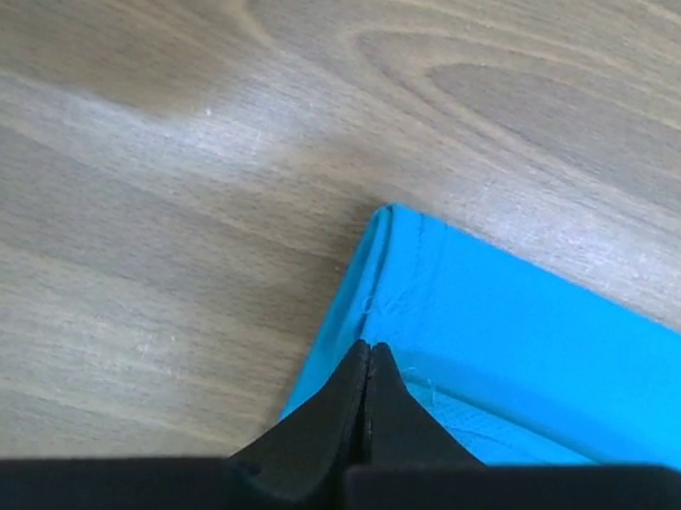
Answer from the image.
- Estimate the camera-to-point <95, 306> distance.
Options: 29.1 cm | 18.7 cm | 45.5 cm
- 18.7 cm
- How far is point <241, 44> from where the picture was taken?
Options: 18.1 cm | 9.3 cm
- 18.1 cm
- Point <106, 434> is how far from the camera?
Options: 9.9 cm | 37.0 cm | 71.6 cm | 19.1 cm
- 19.1 cm
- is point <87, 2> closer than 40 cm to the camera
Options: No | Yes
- Yes
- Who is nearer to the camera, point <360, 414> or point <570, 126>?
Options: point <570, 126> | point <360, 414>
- point <360, 414>
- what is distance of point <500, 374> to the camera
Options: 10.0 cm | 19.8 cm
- 19.8 cm
